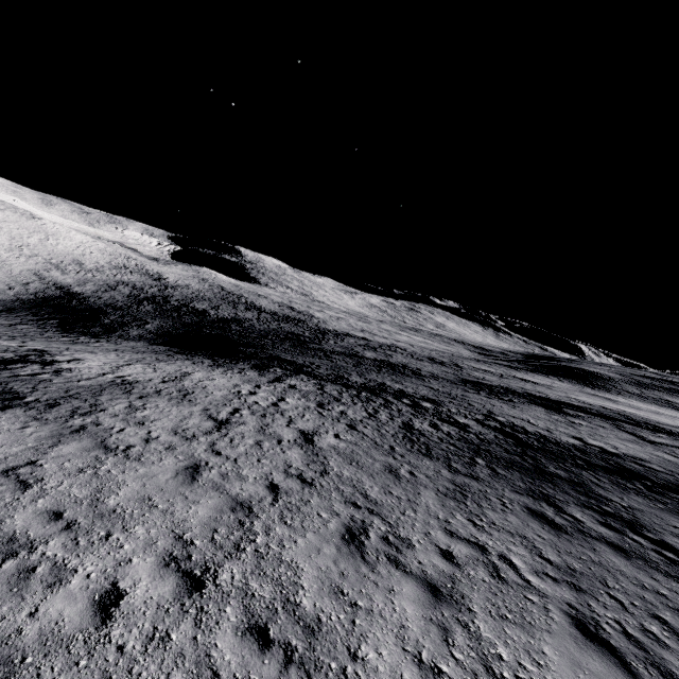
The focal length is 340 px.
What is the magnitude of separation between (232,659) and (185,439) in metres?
7.09

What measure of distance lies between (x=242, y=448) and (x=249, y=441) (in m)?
0.65

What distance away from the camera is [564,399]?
33.3 metres

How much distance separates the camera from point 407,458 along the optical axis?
1221 cm

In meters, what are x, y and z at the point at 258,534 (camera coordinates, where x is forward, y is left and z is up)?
(6.39, 1.53, -3.67)

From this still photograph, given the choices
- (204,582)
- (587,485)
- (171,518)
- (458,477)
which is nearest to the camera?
(204,582)

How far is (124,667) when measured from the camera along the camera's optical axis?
12.0ft

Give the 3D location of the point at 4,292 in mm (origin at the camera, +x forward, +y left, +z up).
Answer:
(58312, 57492, 8109)

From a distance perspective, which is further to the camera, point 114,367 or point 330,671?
point 114,367

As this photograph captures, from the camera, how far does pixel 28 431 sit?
873 centimetres

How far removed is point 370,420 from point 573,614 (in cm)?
1107

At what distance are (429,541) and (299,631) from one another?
3.71m

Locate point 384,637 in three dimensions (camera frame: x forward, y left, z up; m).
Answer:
(4.71, -0.63, -4.13)

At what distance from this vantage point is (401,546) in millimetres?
6906

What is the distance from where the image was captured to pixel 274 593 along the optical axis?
508 cm

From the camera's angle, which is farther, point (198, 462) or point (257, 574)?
point (198, 462)

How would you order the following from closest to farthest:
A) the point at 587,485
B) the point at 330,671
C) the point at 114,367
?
the point at 330,671, the point at 587,485, the point at 114,367

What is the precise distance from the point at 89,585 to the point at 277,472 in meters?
4.91

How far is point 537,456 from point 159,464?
568 inches

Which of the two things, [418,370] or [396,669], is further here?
[418,370]

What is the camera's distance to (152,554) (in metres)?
5.35

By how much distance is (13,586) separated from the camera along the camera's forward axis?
4316 mm

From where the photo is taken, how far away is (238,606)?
4.73 metres
